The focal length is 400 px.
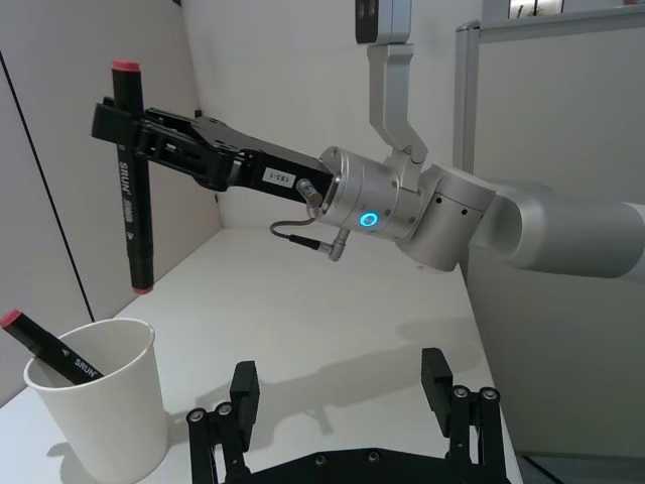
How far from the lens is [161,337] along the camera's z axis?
51.8 cm

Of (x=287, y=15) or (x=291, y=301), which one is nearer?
(x=291, y=301)

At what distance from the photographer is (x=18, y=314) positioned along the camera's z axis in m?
0.288

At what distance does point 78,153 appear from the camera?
508 millimetres

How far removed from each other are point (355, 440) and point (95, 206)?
1.466ft

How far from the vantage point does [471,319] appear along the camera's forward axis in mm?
520

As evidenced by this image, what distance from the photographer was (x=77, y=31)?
50.3 cm

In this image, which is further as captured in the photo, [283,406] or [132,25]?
[132,25]

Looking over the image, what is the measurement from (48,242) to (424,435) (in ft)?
1.518

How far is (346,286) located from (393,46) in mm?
422

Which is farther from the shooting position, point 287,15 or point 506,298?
point 506,298

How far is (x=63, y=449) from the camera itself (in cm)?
35.6

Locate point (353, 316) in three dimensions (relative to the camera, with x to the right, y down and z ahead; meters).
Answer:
(0.039, 0.109, 0.545)

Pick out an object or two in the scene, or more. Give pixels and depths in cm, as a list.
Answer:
- cup (104,404): 27.8 cm
- pen (132,216): 25.9 cm

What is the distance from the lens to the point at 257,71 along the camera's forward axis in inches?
29.94

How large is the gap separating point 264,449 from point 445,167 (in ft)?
0.934

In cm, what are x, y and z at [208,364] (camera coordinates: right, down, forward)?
(-13.5, 14.8, 45.8)

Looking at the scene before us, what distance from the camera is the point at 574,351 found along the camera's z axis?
2.679ft
